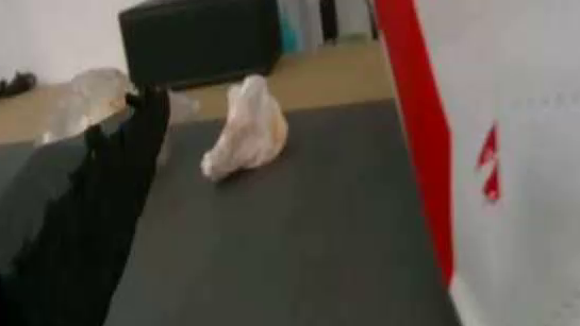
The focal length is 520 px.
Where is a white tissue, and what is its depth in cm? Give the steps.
Location: (252, 139)
Edges: (225, 124), (283, 146)
Size in pixels = √((283 - 225)² + (146 - 124)²) = 62 px
Physical size ≈ 5.2 cm
Distance = focal length · physical size / size in pixels = 520 · 5.2 / 62 = 43.6 cm
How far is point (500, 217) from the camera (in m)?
0.192
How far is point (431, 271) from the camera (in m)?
0.294
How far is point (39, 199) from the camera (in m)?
0.084
